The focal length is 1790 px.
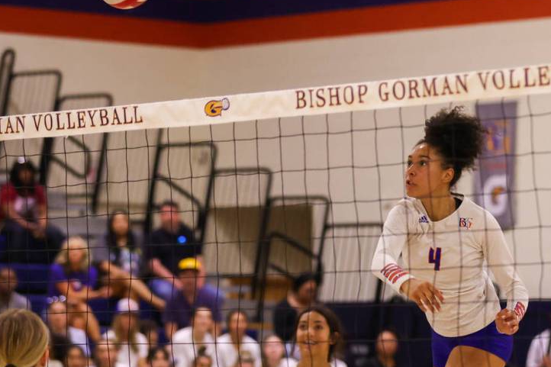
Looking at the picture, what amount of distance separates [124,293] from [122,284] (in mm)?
147

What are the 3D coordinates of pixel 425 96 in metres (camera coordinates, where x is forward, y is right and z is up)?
(7.56, 0.63, 0.37)

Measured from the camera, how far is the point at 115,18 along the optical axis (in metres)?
21.3

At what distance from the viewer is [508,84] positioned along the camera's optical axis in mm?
7392

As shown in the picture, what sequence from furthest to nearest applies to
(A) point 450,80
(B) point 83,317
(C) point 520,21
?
1. (C) point 520,21
2. (B) point 83,317
3. (A) point 450,80

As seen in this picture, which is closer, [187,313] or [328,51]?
[187,313]

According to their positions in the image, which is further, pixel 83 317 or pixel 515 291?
pixel 83 317

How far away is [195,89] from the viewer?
72.0ft

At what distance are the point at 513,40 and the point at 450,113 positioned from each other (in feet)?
36.8

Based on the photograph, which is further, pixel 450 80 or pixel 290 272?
pixel 290 272

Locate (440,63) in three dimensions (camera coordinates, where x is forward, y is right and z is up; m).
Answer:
(19.77, 1.83, 1.33)

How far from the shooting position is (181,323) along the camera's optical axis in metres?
16.2

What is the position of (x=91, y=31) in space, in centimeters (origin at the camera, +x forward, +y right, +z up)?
(2112, -217, 179)

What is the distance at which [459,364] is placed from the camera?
7895mm

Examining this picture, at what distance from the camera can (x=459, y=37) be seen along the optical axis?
1966 centimetres

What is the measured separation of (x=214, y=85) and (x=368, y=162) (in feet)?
8.52

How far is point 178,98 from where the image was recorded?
69.5 feet

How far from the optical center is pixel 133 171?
20.9 m

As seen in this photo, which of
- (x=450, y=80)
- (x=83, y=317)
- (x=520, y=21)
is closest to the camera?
(x=450, y=80)

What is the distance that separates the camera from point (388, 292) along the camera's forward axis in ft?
64.1

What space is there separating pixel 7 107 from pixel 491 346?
12.3m

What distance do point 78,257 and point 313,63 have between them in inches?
241

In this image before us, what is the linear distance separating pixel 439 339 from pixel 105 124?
1.87 metres
